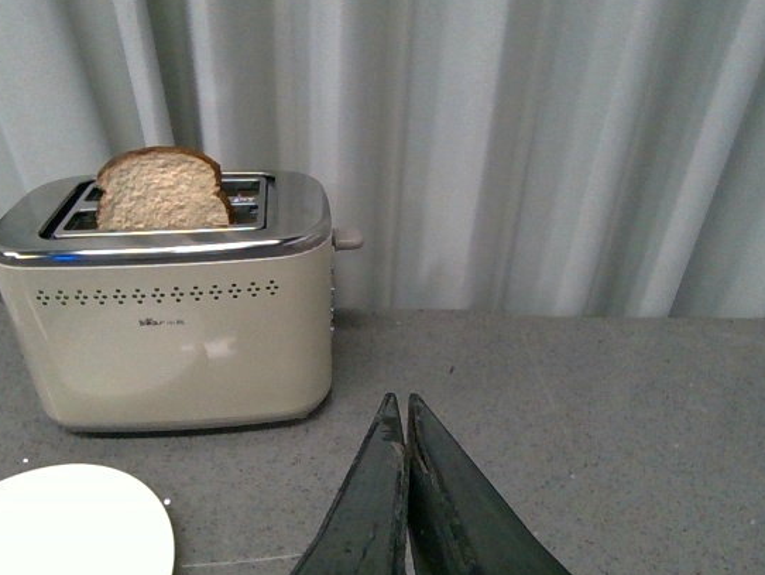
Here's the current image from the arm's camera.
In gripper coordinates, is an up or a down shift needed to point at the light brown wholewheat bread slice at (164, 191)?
down
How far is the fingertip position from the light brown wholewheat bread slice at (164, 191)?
36 cm
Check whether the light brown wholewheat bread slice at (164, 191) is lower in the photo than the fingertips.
no
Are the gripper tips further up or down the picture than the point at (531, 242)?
down
